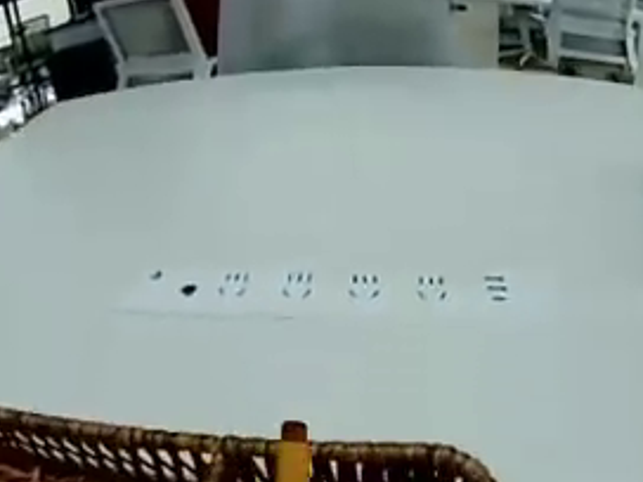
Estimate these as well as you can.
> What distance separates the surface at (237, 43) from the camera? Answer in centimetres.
101.4cm, roughly.
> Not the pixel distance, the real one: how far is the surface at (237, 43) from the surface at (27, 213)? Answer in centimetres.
Roughly 69.6cm in a straight line.
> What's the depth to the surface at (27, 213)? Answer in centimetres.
45.6cm, roughly.
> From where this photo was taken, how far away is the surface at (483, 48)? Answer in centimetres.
Estimated at 244.7cm.
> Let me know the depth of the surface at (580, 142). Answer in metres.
Maybe 0.520m.
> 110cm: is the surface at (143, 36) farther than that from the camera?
yes
